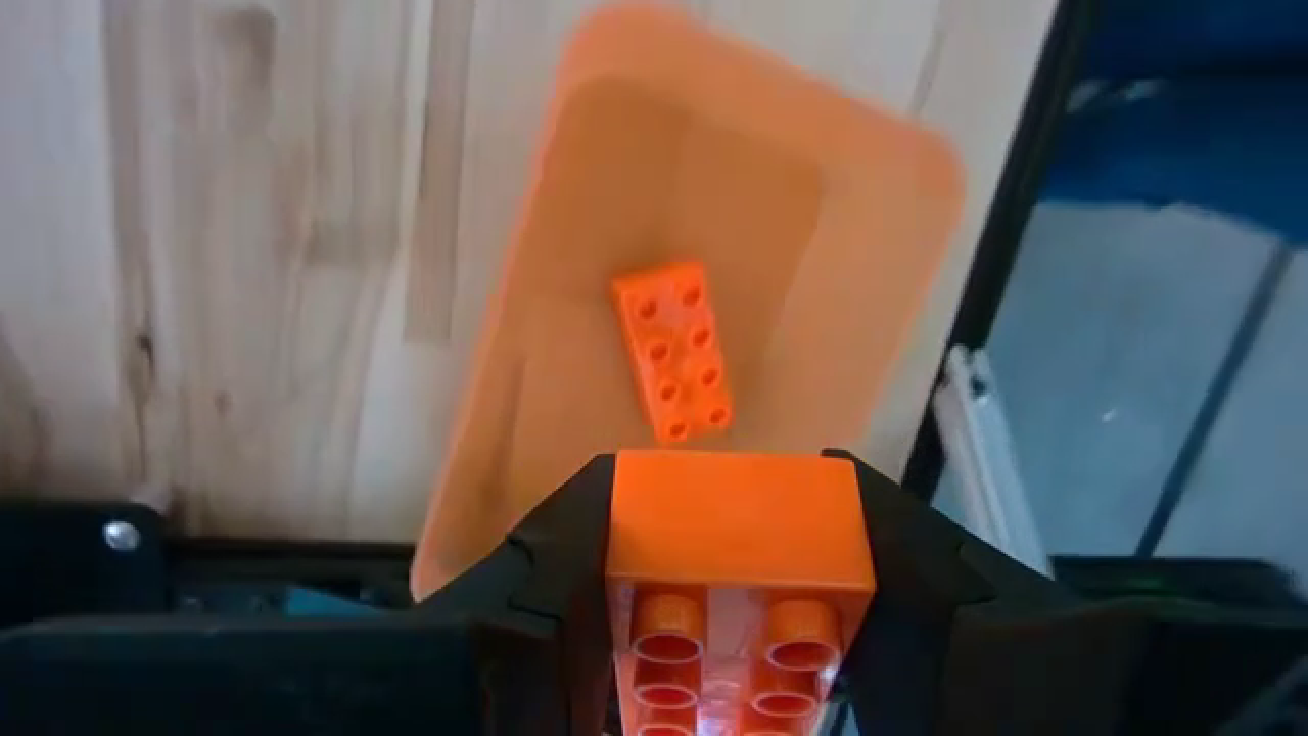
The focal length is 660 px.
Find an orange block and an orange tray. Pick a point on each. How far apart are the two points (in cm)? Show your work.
Orange block: pixel (742, 581), depth ≈ 7.6 cm
Orange tray: pixel (720, 166), depth ≈ 25.0 cm
Difference in the image plane ≈ 10.3 cm
Depth difference = 25.0 - 7.6 = 17.4 cm
Distance = √(difference in the image plane² + depth difference²) = √(10.3² + 17.4²) = 20.2 cm
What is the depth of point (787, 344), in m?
0.282
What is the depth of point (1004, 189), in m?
0.285
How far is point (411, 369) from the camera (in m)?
0.247
